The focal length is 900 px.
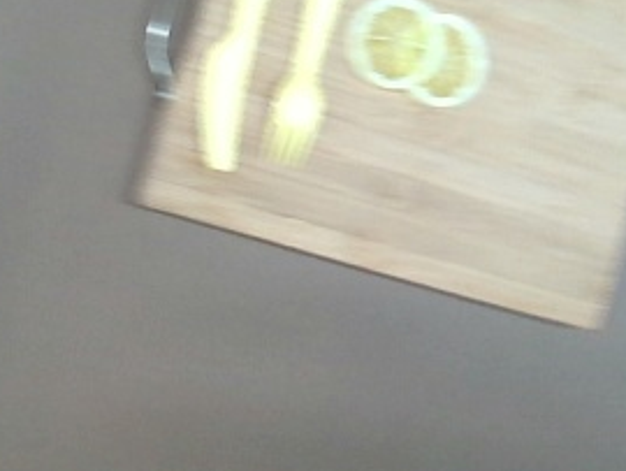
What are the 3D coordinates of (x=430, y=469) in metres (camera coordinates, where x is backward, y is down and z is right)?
(-0.626, 0.162, 0.080)

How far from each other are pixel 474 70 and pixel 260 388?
0.25 m

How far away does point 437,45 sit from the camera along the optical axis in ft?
1.97

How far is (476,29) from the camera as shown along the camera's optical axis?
608mm

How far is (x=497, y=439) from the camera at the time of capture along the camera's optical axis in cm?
64.1

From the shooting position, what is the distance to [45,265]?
535mm

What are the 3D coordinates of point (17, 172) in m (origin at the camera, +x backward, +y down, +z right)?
(-0.526, -0.038, -0.177)

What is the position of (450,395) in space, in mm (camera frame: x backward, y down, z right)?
(-627, 110, 94)

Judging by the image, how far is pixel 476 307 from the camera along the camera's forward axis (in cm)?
62.9

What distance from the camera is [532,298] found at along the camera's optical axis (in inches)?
25.10

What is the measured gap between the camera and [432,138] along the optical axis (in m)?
0.60

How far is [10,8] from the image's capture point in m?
0.52

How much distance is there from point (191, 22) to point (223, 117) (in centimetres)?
6.2

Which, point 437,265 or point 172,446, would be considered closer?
point 172,446

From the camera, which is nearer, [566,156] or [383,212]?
[383,212]

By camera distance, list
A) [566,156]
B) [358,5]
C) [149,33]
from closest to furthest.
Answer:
[149,33] < [358,5] < [566,156]

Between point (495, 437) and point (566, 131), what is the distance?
218 mm

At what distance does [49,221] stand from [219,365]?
141 mm

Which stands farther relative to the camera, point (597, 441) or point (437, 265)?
point (597, 441)

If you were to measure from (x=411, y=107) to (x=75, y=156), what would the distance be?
21.8cm

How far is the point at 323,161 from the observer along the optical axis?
0.58m

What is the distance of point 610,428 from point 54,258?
0.42 m

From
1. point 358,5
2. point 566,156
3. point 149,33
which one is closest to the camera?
point 149,33
